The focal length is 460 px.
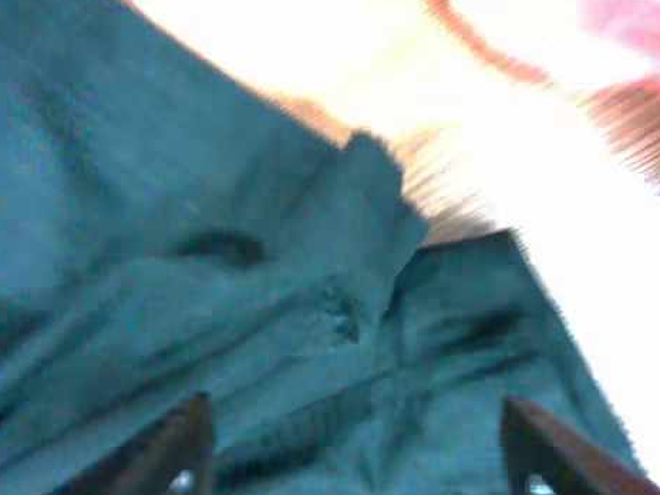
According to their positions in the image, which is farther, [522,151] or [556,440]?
[522,151]

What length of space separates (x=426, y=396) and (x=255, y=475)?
7.1 cm

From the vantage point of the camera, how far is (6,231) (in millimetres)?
188

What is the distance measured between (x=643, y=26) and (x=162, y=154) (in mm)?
180

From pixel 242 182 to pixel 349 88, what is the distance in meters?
0.054

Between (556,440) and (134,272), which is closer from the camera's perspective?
(556,440)

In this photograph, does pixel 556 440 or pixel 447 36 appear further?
pixel 447 36

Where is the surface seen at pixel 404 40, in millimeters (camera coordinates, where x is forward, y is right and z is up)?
(172, 29, 78)

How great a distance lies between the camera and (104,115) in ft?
0.598

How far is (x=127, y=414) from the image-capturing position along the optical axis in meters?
0.176

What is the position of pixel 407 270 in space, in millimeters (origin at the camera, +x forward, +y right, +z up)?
(170, 29, -9)

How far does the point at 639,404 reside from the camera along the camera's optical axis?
17.5cm

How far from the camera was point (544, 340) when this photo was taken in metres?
0.170

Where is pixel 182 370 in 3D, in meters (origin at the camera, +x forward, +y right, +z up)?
(0.176, -0.054, -0.046)

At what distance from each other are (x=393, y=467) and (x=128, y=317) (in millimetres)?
113

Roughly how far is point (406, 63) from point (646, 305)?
13.4 cm

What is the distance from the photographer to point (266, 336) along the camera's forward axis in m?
0.172

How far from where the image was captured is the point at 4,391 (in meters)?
0.183

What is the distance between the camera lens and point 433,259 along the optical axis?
170 mm

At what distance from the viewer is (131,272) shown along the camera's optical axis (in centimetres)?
17.7

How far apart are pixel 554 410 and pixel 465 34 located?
148 mm
